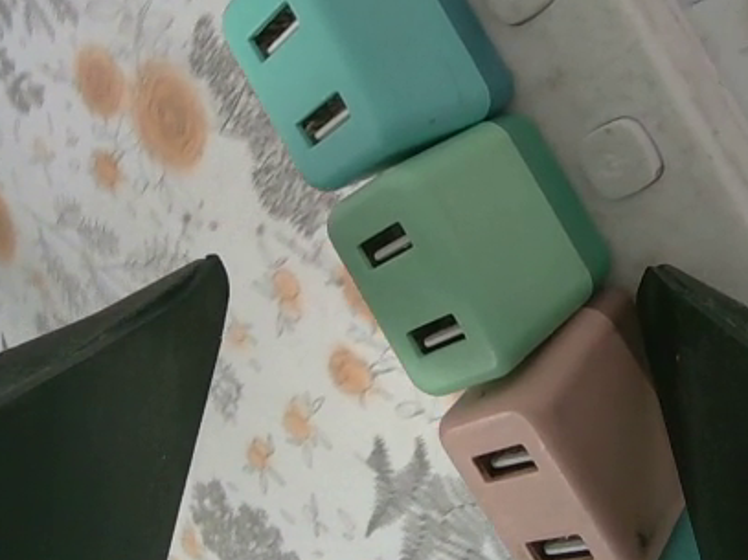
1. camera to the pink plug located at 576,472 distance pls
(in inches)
It's roughly 4.9 inches from the lens.
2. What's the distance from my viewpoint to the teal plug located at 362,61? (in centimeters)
That's 13.0 centimeters.
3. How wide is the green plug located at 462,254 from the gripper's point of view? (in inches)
Something like 1.9 inches.
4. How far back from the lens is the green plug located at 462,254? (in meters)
About 0.128 meters from the camera.
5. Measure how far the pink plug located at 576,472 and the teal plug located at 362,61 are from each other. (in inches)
3.2 inches
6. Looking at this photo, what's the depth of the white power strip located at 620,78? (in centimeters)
I'd say 14.3 centimeters.
